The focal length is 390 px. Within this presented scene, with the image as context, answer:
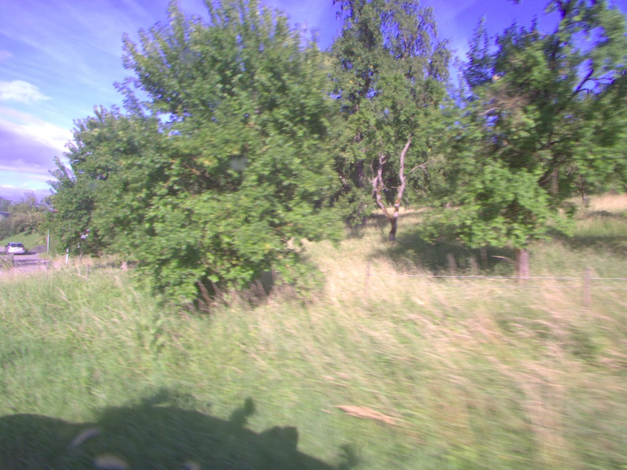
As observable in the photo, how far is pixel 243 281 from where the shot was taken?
6.77 m

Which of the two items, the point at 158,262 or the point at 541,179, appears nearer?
the point at 158,262

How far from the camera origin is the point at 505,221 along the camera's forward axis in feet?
31.0

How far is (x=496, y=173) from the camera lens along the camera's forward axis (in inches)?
375

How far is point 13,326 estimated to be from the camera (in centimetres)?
651

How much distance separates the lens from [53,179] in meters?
17.8

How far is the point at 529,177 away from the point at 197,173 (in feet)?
25.6

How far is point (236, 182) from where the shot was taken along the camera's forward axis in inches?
327

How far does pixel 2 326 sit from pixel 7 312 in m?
0.54

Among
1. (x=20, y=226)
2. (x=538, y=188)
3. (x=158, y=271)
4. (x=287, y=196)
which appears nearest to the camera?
(x=158, y=271)

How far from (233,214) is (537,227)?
7.08 metres

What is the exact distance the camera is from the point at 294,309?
7504 millimetres

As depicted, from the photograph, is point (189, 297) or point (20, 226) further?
point (20, 226)

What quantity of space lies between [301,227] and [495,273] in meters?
7.67

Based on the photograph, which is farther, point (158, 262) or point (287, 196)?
point (287, 196)

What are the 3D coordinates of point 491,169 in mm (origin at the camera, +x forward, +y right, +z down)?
(9578, 4494, -1593)

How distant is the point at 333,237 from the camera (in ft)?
22.2

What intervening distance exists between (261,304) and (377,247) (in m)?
10.7

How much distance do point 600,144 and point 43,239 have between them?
2706 inches

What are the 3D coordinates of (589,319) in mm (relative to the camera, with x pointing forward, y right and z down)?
(4729, 3512, 1033)

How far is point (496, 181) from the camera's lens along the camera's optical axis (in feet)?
29.9

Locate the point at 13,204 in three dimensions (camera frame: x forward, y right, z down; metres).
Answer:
(75.95, -56.54, -5.44)

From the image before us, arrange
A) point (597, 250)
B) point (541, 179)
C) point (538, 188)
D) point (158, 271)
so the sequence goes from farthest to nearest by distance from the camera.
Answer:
point (597, 250)
point (541, 179)
point (538, 188)
point (158, 271)
